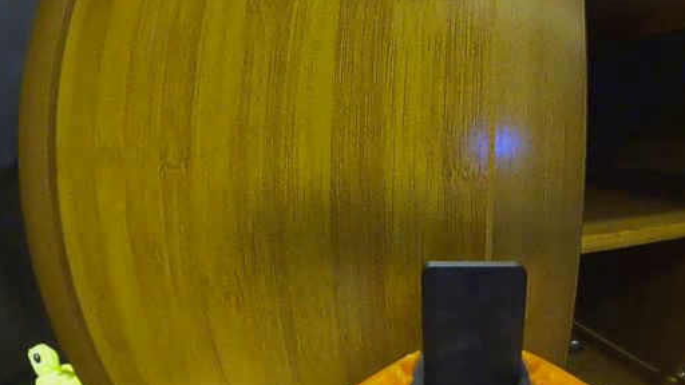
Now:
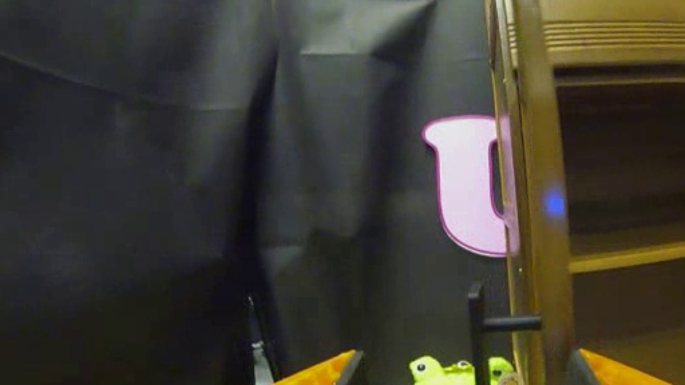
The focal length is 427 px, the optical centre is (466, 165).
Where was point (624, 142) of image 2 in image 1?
hidden
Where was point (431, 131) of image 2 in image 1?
hidden
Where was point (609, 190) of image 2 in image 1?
hidden
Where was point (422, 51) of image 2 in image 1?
out of view
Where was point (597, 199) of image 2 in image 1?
hidden
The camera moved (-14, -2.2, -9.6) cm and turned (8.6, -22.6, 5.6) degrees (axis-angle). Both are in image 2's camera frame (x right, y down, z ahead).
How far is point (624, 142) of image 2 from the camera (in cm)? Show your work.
Match in image 1: hidden, so can't triangulate
Depth ≈ 76.9 cm
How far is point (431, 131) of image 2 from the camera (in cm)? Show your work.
Match in image 1: hidden, so can't triangulate
Depth ≈ 75.0 cm
